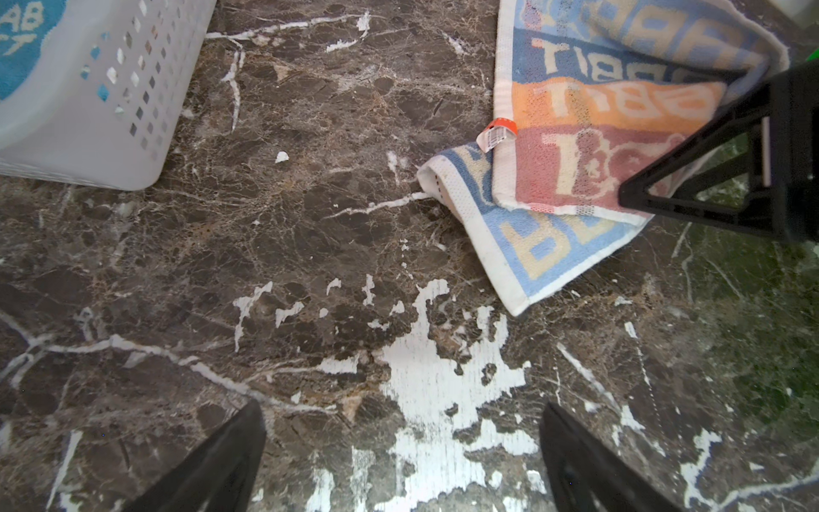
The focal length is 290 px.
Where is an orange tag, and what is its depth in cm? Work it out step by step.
Position in the image: (501, 130)
Endpoints: (476, 142), (516, 124)
Span in pixels = √((516 - 476)² + (142 - 124)²) = 44 px
Physical span ≈ 3.1 cm
Distance = focal length × physical span / span in pixels = 290 × 3.1 / 44 = 20.4 cm
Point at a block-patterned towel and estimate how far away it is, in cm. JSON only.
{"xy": [615, 62], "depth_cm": 25.4}
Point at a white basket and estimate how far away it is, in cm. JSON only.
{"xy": [89, 116], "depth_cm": 13.2}
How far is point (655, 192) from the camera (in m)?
0.200
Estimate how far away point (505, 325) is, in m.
0.203
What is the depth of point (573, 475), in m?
0.078
